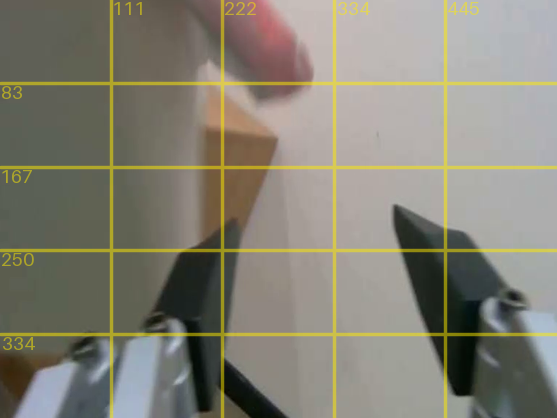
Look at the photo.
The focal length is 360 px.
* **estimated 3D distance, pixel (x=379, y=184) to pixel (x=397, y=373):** 291 millimetres
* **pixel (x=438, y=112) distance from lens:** 660 millimetres
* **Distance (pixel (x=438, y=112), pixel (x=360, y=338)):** 370 millimetres
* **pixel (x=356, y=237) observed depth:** 717 millimetres
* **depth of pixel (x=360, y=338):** 732 millimetres
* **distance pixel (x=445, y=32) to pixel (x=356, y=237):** 335 millimetres
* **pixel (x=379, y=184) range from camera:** 698 millimetres
